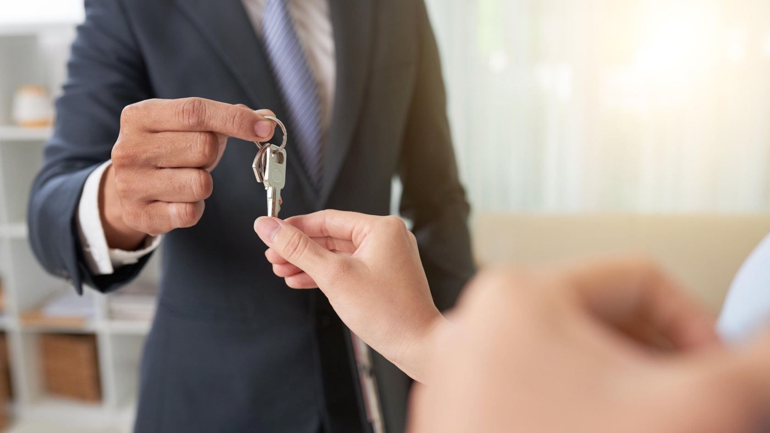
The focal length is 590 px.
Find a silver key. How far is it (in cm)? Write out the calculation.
Location: (272, 170)
Edge pixels: (272, 116), (272, 216)
Apparent span = 216 - 116 = 100 px
True span ≈ 6.7 cm
Distance = focal length · true span / apparent span = 590 · 6.7 / 100 = 39.5 cm
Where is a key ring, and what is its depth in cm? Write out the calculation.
Location: (266, 146)
Edge pixels: (255, 171), (282, 122)
Apparent span = √((282 - 255)² + (171 - 122)²) = 56 px
True span ≈ 3.7 cm
Distance = focal length · true span / apparent span = 590 · 3.7 / 56 = 39.0 cm
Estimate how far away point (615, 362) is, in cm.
15.8
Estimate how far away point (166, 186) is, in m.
0.394
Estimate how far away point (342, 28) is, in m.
0.523
